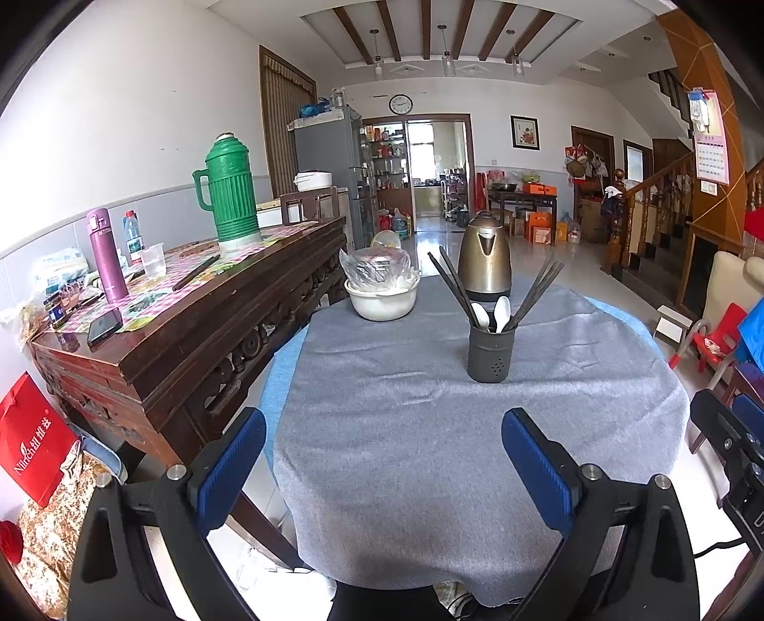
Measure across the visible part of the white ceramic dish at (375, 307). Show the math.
Physical size: about 15.1 cm
Opposite edges: (351, 301), (415, 299)
Size in pixels = sqrt((415 - 351)^2 + (301 - 299)^2) = 64 px
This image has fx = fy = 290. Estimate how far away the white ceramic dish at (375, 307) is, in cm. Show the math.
Depth = focal length * physical size / size in pixels = 290 * 15.1 / 64 = 68.4 cm
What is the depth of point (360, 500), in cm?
30.3
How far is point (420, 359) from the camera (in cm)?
54.5
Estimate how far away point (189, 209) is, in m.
1.390
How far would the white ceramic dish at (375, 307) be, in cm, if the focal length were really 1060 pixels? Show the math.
Depth = focal length * physical size / size in pixels = 1060 * 15.1 / 64 = 250.1 cm
